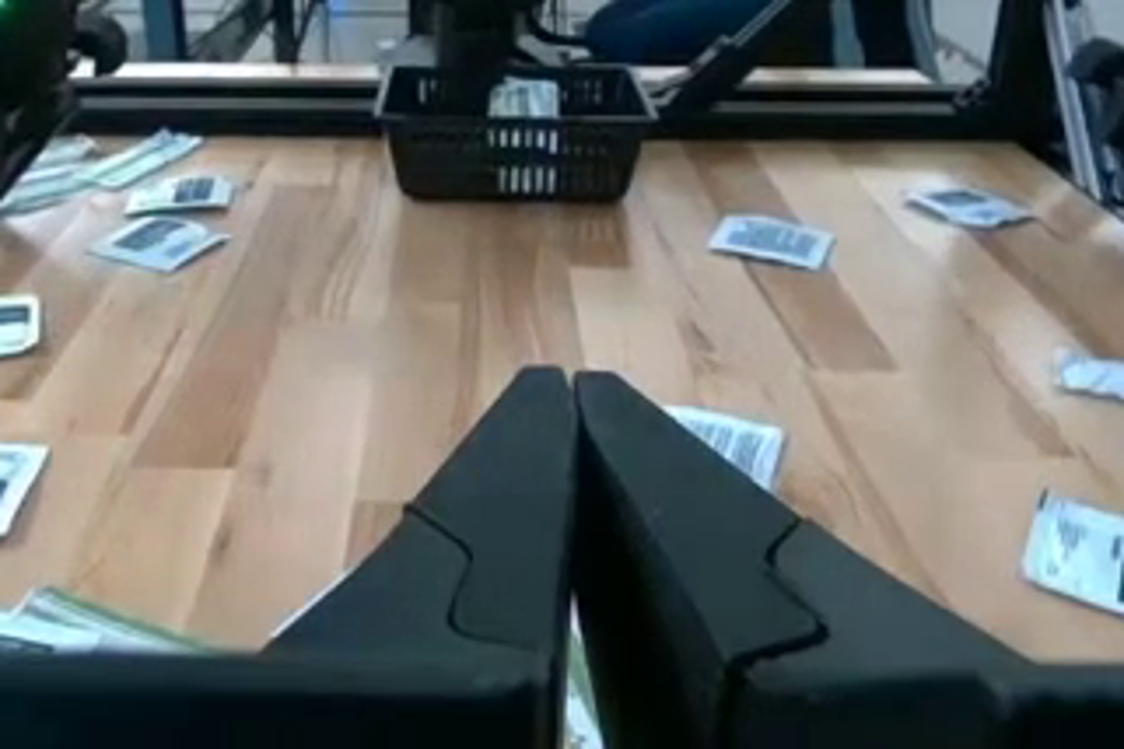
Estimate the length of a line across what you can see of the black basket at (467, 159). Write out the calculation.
True size ~ 14.4 cm
Opposite edges: (386, 134), (646, 134)
Apparent size = 646 - 386 = 260 px
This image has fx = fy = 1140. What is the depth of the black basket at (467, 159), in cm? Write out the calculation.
Distance = focal length * true size / apparent size = 1140 * 14.4 / 260 = 63.1 cm
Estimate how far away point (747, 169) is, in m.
0.701
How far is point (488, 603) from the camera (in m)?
0.063
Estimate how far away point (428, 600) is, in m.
0.063
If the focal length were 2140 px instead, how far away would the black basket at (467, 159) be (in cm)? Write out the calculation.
Distance = focal length * true size / apparent size = 2140 * 14.4 / 260 = 118.5 cm
